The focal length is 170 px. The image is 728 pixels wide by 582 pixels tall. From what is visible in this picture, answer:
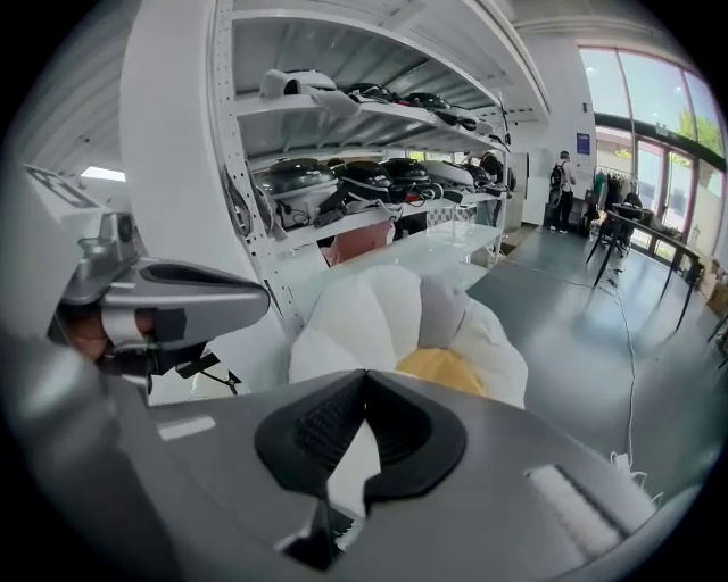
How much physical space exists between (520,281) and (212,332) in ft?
6.301

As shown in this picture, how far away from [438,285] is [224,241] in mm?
741

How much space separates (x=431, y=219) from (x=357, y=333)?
2.367 meters

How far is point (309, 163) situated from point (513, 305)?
1523 mm

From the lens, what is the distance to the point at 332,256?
1622 mm

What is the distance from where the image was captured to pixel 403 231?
1.874 meters

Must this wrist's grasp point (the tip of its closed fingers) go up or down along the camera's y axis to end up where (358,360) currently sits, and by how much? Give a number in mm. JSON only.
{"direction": "down", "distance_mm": 182}

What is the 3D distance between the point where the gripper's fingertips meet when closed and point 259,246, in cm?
48.1

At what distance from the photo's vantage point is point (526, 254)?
5.567ft

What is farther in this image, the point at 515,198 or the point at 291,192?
the point at 515,198

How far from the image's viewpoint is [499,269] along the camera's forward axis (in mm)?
1507

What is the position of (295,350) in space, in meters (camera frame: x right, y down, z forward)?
(-0.190, 0.164, 0.414)

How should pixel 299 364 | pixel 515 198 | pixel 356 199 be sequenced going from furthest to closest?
pixel 515 198 → pixel 356 199 → pixel 299 364

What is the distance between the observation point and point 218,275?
0.363 ft

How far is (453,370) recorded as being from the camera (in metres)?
0.556

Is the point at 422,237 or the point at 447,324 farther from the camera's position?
the point at 422,237

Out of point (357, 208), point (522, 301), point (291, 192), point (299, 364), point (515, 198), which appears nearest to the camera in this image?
point (299, 364)

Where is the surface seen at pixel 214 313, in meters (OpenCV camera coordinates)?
(-0.094, 0.016, 0.084)

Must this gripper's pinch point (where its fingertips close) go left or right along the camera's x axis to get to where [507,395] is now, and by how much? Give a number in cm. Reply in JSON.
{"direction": "right", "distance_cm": 48.3}

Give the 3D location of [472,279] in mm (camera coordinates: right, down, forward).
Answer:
(980, -82, 1466)

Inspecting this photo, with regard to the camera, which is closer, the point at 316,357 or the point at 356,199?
the point at 316,357

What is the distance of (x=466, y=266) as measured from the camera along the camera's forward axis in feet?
5.610

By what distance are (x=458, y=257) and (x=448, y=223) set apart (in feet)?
3.043

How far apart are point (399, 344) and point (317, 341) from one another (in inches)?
13.24

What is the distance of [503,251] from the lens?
2.301m

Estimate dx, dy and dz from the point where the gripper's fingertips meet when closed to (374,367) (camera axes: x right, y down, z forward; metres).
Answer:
(0.030, 0.222, 0.451)

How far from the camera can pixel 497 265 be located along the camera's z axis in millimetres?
1587
